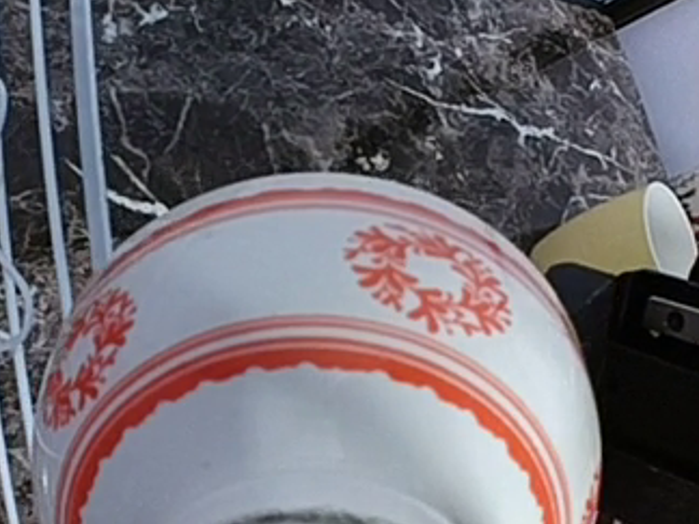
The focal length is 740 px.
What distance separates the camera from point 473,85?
1.732ft

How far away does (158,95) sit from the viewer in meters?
0.342

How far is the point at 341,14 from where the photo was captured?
0.450 m

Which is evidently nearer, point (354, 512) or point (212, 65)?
point (354, 512)

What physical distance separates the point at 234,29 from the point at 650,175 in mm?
494

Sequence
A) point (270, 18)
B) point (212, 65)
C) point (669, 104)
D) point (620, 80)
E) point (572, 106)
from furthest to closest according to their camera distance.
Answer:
1. point (669, 104)
2. point (620, 80)
3. point (572, 106)
4. point (270, 18)
5. point (212, 65)

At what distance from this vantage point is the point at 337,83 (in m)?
0.430

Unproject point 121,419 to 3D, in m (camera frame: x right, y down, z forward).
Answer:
(-0.031, 0.022, 0.097)

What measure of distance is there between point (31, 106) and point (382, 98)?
227 mm

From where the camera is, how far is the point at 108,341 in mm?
104

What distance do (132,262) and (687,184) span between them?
1.593 ft

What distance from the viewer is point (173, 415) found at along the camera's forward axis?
0.095 m

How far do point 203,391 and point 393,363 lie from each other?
25mm

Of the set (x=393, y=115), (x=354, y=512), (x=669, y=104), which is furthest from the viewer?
(x=669, y=104)

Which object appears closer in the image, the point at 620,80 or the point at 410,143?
the point at 410,143

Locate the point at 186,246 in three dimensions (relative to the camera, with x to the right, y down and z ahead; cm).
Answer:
(-2.5, -0.2, 11.3)

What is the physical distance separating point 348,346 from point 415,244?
0.022 meters

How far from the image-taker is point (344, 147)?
1.377ft

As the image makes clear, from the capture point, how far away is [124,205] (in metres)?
0.316

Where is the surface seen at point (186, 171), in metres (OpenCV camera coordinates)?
(-0.077, -0.043, 0.343)

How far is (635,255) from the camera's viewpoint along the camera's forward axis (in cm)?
43.6

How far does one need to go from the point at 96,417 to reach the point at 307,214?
4.5cm

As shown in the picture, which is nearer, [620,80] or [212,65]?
[212,65]
